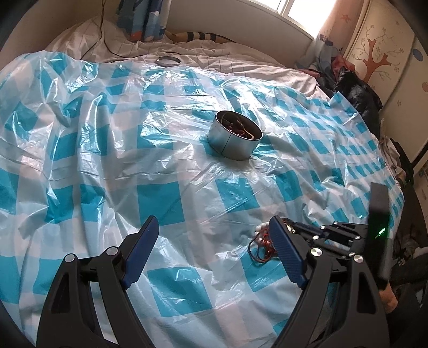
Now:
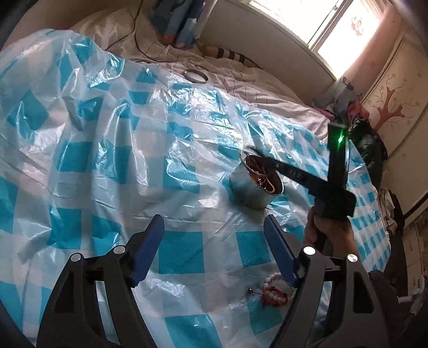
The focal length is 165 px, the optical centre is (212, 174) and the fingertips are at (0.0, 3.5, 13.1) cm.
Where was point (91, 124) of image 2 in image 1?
[75, 119]
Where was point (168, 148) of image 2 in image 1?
[142, 119]
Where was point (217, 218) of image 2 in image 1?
[192, 167]
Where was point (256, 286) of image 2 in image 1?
[246, 235]
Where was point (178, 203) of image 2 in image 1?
[153, 159]
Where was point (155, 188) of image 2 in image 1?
[131, 150]
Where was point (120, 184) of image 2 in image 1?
[103, 156]
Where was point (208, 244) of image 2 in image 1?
[185, 192]
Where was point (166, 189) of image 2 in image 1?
[140, 149]
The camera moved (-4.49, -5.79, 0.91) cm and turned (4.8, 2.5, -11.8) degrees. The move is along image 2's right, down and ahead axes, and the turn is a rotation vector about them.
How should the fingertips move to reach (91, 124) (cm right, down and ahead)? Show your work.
Match in image 1: (75, 119)
Lens distortion: too large to triangulate
Depth ≈ 21.8 cm
Right of the camera ≈ -20.9 cm
Down from the camera ≈ -8.5 cm
From the fingertips = (right, down, depth) - fingertips = (-20.9, -8.5, 21.8) - (0.0, 3.5, 13.1) = (-20.9, -12.0, 8.7) cm
Between the fingers? no
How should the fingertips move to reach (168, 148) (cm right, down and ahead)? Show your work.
Match in image 1: (142, 119)
Lens distortion: too large to triangulate
Depth ≈ 25.6 cm
Right of the camera ≈ -7.0 cm
Down from the camera ≈ -4.1 cm
From the fingertips = (right, down, depth) - fingertips = (-7.0, -4.1, 25.6) - (0.0, 3.5, 13.1) = (-7.0, -7.6, 12.5) cm
Between the fingers? no
